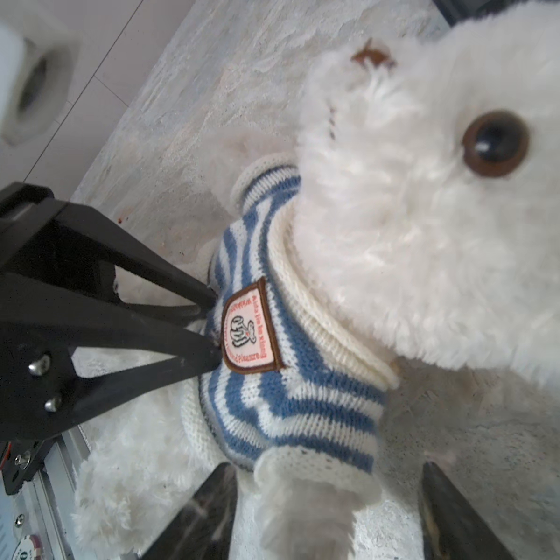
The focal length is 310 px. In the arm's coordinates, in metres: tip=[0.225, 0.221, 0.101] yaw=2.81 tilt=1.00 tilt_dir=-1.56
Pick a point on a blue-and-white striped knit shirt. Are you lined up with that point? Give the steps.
Blue-and-white striped knit shirt: at (306, 407)
Where the gripper would land if it went straight down: (321, 481)
Gap right in the image ≈ -0.005 m
Gap up in the image ≈ 0.021 m
Image right, in the arm's axes = (cos(yaw), sin(yaw)) = (cos(2.81), sin(2.81)) = (-0.946, 0.326)
Image up, in the arm's axes = (-sin(yaw), cos(yaw)) = (-0.326, -0.946)
Move = gap right × image right + gap up × image up = -0.005 × (-0.946, 0.326) + 0.021 × (-0.326, -0.946) = (-0.002, -0.021) m
Goal = tip + move = (0.225, 0.221) + (-0.002, -0.021) = (0.223, 0.200) m
Distance to move = √((-0.002)² + (-0.021)²) = 0.021 m
Lined up (within 0.02 m)? 0.021 ≥ 0.02, so no
